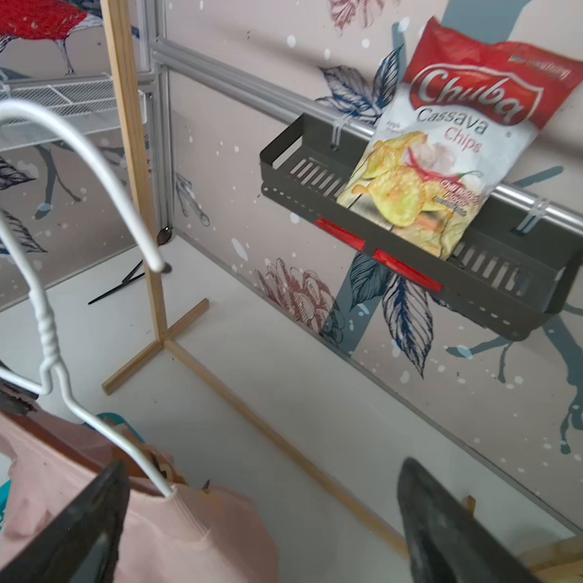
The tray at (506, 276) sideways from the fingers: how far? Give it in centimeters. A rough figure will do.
right 31 cm
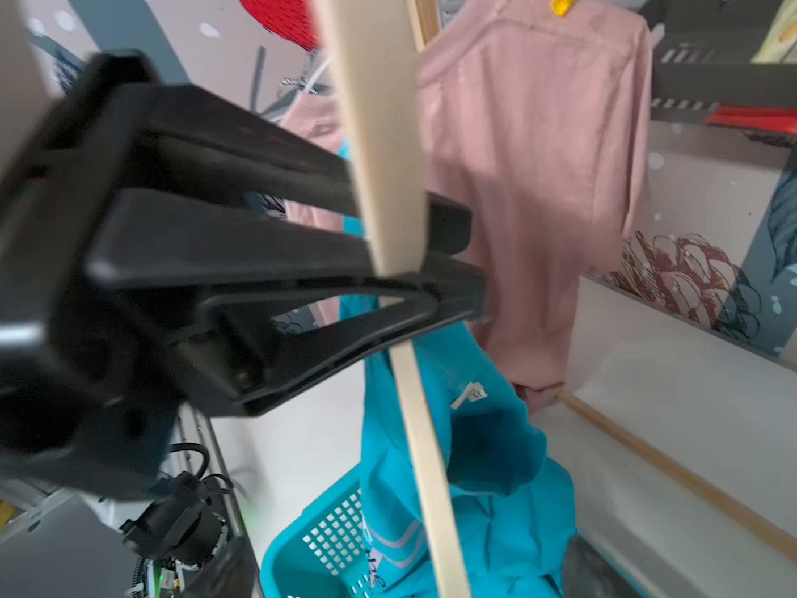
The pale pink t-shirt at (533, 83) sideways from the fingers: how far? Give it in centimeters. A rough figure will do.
right 12 cm
